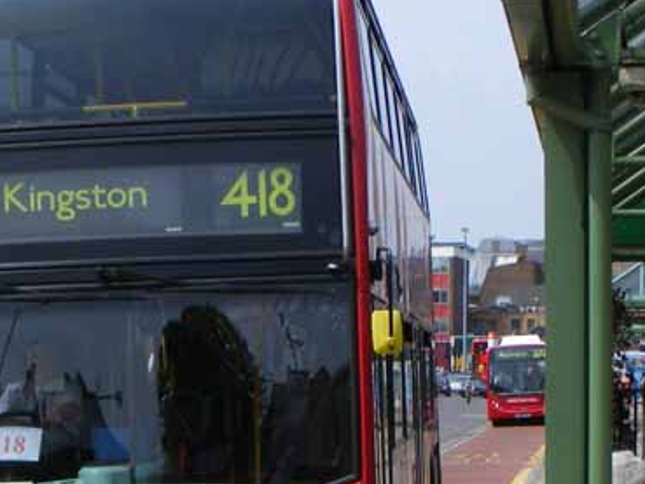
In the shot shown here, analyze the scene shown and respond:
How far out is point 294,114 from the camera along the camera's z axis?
9.33 metres

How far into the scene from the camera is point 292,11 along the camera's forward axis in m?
9.61

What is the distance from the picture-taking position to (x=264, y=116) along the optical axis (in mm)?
9340

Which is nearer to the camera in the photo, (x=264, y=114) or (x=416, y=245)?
(x=264, y=114)

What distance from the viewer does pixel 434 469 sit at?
16.0 m

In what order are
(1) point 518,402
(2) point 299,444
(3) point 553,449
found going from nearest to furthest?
1. (3) point 553,449
2. (2) point 299,444
3. (1) point 518,402

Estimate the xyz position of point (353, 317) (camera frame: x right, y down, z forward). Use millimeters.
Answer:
(172, 411, 9228)

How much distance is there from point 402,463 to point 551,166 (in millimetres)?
5520

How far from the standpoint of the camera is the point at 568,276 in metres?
6.23

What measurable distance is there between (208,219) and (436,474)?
7603mm

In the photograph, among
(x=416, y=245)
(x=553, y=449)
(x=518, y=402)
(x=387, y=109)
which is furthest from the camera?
(x=518, y=402)

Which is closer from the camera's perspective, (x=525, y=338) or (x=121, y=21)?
(x=121, y=21)

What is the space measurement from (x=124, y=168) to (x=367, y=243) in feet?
4.62

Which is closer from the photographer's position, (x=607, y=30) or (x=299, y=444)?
(x=607, y=30)

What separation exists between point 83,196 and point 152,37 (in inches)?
39.6

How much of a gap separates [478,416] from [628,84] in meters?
64.9

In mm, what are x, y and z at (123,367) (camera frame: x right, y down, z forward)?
(-1097, 694, 9340)

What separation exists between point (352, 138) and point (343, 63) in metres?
0.45

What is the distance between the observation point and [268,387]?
30.4 ft

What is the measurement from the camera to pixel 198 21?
966cm

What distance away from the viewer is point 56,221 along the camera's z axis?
9.45 meters

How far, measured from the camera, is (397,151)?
1259cm

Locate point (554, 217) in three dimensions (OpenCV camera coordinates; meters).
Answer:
(0.87, -0.09, 6.27)
